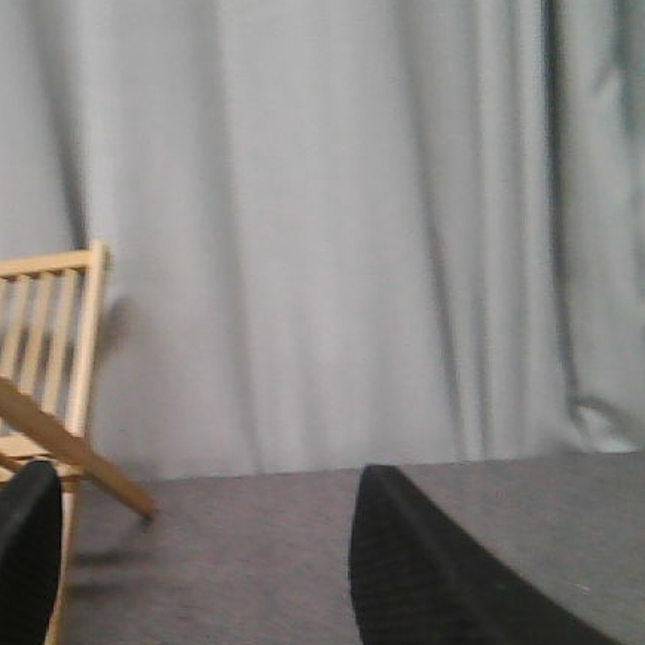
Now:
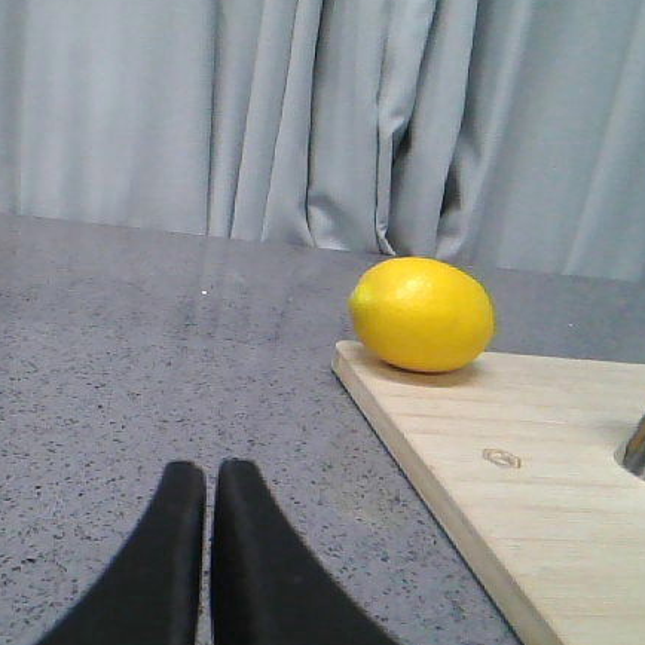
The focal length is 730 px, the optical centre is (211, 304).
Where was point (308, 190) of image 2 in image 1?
[571, 392]
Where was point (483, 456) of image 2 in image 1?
out of view
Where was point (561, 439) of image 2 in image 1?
out of view
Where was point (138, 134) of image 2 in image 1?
[368, 377]
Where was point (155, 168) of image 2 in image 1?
[392, 406]
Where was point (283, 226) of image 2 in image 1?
[549, 438]
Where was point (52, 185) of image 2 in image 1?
[292, 436]
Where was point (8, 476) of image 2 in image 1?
out of view
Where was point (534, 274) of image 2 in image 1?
out of view
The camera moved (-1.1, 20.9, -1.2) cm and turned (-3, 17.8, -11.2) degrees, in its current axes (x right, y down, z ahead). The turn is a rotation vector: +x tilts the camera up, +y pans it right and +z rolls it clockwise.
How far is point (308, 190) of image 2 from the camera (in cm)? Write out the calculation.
Same point in image 1: (571, 392)
Lens distortion: small
Corrected for the turn = (571, 392) rotated by (3, -17.8, 11.2) degrees = (302, 388)
Shift in y = 388 - 190 = 198 px
Pixels from centre = 388 - 304 = 84 px
Depth = (focal length · move down - pixels from centre · move ahead) / shift = (730 · 20.9 - 84 · (-1.2)) / 198 = (15257 - (-100.8)) / 198 = 15357.8 / 198 = 77.6 cm
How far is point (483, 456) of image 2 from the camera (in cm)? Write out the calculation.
Same point in image 1: out of view, so can't triangulate
Depth ≈ 33.6 cm
